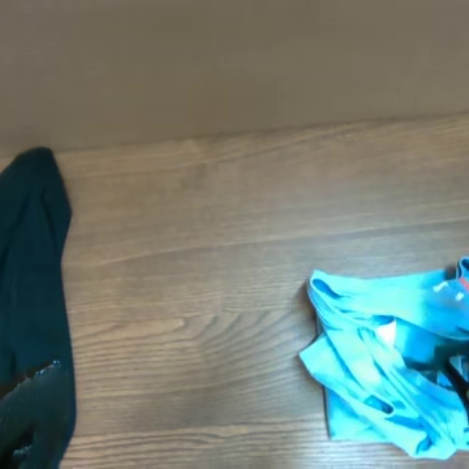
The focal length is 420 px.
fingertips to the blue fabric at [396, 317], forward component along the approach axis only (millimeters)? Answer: 306
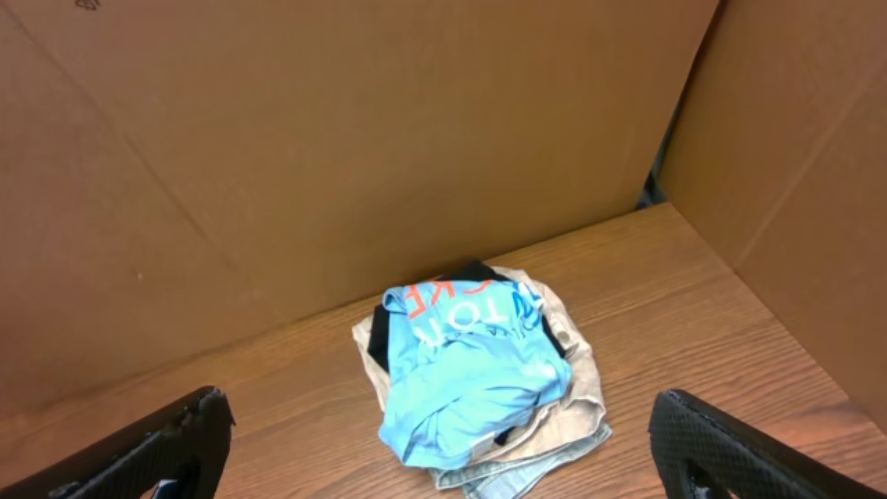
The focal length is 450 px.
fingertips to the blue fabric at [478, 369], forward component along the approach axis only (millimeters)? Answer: 320
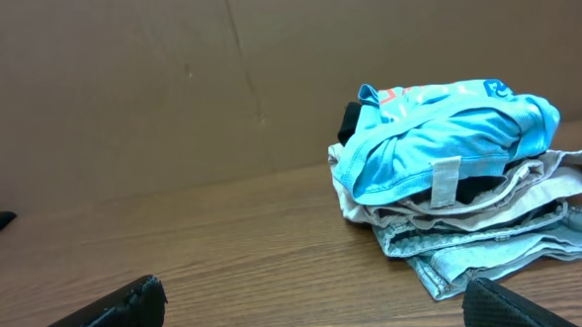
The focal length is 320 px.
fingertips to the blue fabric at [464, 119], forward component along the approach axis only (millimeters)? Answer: 231
